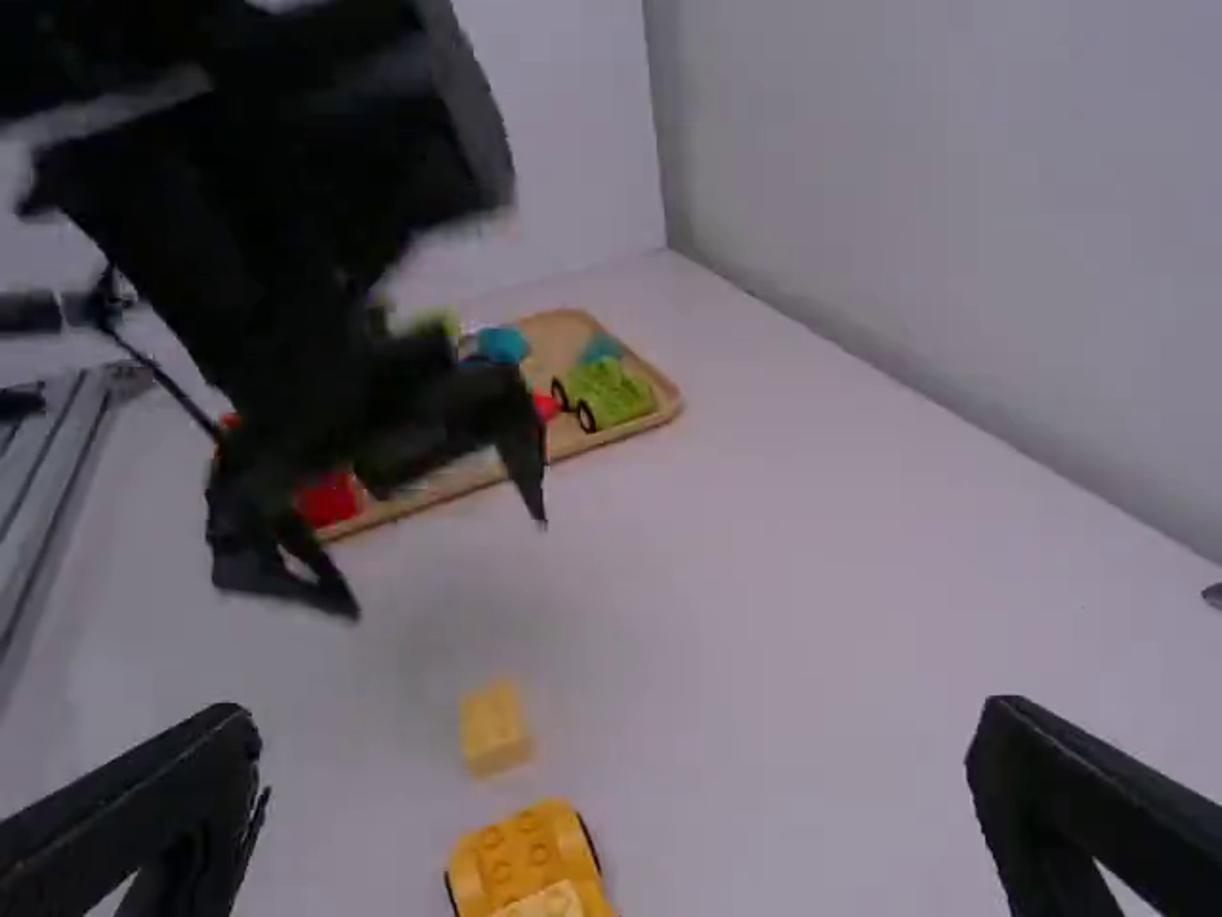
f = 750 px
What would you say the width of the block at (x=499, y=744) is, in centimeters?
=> 3.0
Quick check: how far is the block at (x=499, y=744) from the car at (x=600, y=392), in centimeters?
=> 32.7
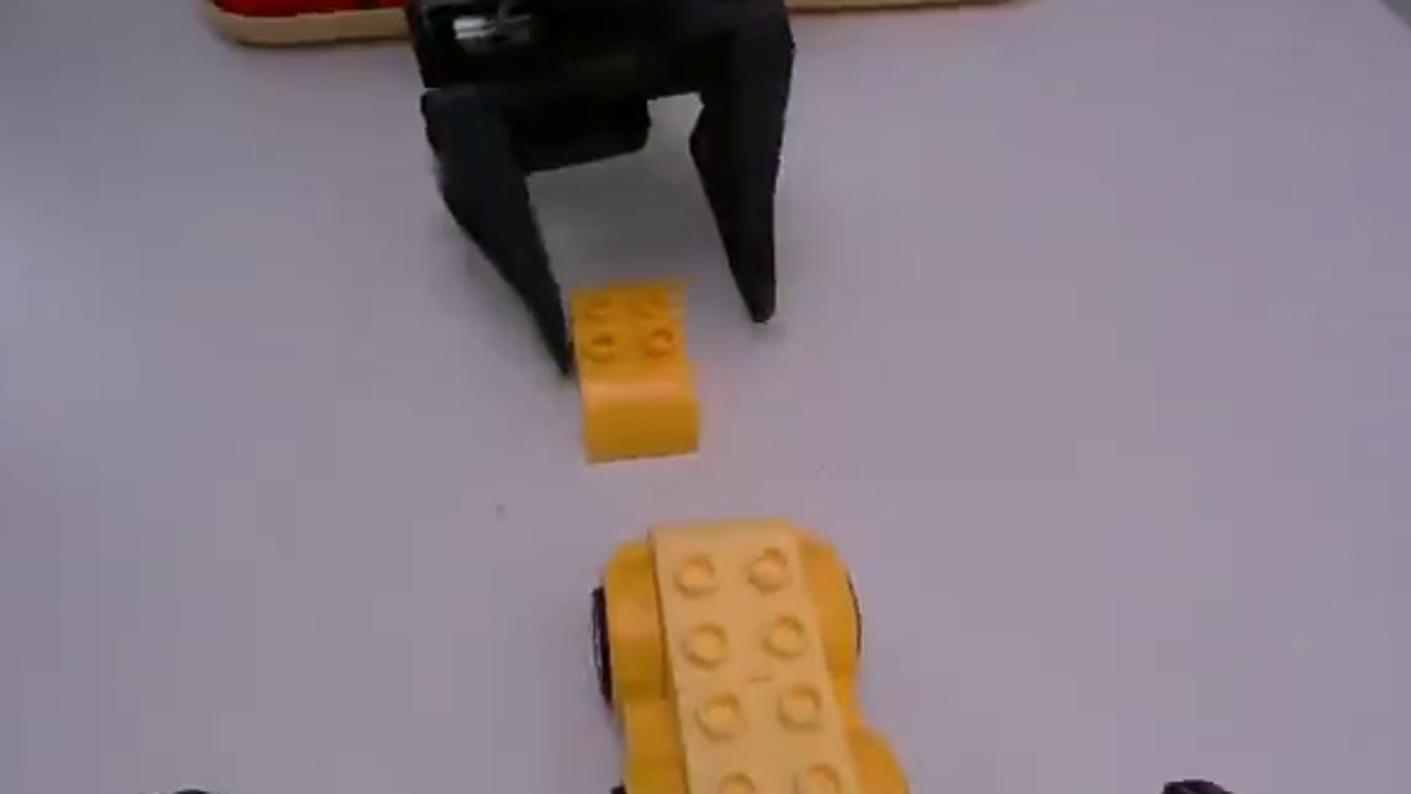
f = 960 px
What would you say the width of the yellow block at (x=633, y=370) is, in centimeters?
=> 3.1
